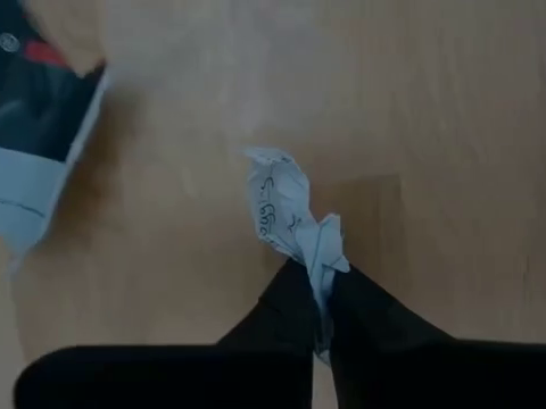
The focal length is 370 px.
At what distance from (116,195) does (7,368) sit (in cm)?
7.1

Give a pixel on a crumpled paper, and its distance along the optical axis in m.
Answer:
(294, 222), 0.098 m

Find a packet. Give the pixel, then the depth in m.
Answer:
[10,148], 0.116 m

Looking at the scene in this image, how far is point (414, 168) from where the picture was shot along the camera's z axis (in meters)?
0.11

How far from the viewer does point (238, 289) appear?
4.61 inches

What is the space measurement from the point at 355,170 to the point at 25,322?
120mm

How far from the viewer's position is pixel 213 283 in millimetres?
118

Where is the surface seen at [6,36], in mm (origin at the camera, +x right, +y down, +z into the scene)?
(-87, -55, 121)

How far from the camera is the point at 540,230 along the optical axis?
4.25 inches

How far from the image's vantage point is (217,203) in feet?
0.39

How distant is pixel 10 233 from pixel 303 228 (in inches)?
3.66

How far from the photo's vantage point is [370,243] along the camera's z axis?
11.3cm

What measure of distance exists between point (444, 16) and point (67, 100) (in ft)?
0.39

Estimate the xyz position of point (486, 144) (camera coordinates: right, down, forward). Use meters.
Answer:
(0.065, -0.018, 0.109)

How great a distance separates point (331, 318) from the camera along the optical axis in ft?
0.28

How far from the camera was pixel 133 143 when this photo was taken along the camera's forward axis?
120 mm
